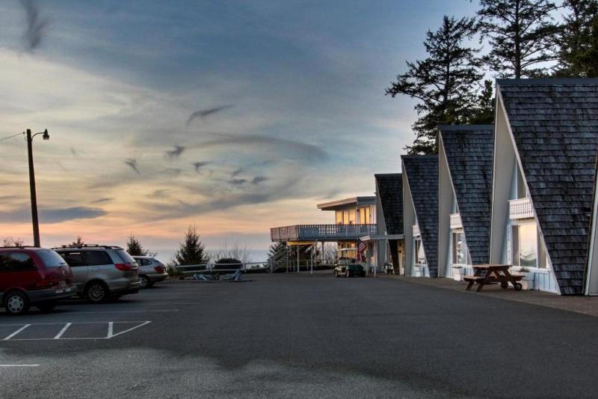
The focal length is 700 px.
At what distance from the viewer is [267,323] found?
15156 mm

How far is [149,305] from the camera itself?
21516mm

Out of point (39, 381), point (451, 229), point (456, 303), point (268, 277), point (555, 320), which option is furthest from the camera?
point (268, 277)

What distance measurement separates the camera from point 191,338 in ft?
41.5

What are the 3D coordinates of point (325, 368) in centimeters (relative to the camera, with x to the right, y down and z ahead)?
(35, 226, 934)

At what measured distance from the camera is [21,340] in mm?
12883

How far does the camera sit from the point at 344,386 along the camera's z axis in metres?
8.15

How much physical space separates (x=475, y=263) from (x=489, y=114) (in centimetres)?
2395

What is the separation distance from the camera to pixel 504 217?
28734mm

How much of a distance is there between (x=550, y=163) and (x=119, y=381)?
1879 cm

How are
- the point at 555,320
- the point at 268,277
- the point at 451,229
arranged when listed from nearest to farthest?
the point at 555,320
the point at 451,229
the point at 268,277

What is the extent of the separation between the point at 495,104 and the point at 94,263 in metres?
15.9

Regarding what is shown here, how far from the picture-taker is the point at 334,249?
7562 centimetres

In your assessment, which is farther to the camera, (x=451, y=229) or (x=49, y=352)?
(x=451, y=229)

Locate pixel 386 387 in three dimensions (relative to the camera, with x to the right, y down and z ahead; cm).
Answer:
(101, 216, 806)

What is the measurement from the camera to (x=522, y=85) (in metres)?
25.6

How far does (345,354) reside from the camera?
10547 mm

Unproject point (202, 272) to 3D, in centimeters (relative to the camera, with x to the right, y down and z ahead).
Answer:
(-671, 512, 4884)

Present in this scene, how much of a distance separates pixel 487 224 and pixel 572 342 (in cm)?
2138

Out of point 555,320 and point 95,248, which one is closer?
point 555,320

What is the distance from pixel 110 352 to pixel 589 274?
16.1 meters

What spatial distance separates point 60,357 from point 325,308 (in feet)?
30.3

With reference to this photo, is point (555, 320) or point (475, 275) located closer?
point (555, 320)
